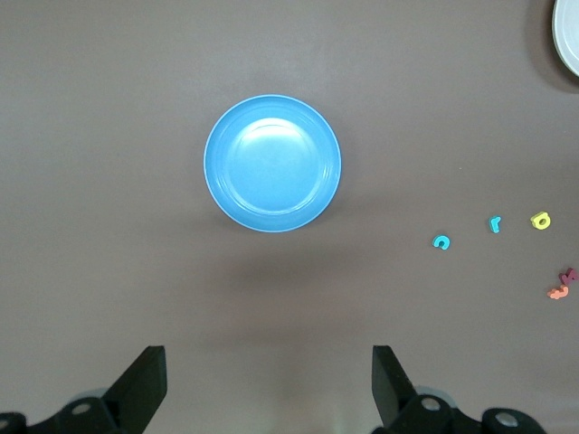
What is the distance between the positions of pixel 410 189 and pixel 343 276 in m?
0.173

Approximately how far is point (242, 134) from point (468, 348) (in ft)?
1.731

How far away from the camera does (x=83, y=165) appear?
1.705ft

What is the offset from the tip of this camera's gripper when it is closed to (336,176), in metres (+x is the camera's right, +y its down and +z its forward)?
(0.074, -0.127, 0.347)

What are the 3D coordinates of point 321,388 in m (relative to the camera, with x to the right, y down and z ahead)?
(0.052, 0.298, 0.622)

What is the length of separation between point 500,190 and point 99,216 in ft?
2.055

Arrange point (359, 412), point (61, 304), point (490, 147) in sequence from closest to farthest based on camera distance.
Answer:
point (490, 147)
point (61, 304)
point (359, 412)

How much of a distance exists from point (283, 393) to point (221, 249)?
0.289 metres

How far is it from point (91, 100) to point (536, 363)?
0.852 metres

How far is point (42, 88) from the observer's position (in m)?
0.493

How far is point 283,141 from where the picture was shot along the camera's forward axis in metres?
0.516

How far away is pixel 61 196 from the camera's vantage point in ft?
1.736

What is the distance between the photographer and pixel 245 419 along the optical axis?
0.633 metres

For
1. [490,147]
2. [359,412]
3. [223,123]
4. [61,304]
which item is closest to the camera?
[223,123]

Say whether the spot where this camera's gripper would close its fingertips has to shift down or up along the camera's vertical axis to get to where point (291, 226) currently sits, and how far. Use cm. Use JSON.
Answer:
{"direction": "up", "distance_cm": 5.4}

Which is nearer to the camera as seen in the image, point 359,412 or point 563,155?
point 563,155

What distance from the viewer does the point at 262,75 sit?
1.632ft

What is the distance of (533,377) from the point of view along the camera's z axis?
0.628 m

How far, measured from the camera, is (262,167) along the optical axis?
1.718 feet

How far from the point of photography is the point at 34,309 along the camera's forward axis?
1.875 ft

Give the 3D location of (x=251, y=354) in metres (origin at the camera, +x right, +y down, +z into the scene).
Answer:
(-0.069, 0.230, 0.601)

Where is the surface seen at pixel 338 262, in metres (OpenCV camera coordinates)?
(0.075, 0.067, 0.566)

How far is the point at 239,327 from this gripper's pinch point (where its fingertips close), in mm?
447

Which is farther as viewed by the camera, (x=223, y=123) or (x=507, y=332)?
(x=507, y=332)

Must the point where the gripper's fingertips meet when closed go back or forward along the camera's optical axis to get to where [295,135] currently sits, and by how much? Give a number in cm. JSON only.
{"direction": "forward", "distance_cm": 34.9}

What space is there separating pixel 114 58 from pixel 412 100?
16.85 inches

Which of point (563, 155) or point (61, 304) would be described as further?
point (61, 304)
